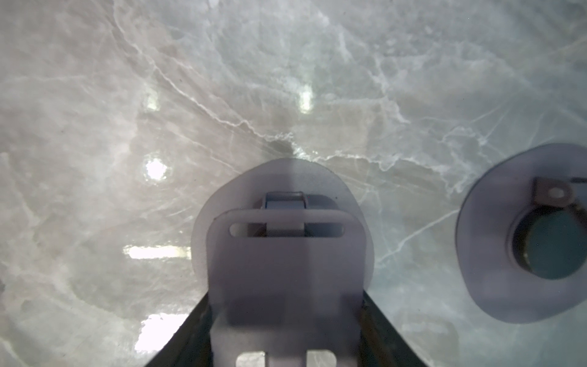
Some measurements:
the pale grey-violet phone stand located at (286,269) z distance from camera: 8cm
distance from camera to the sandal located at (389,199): No sandal in view
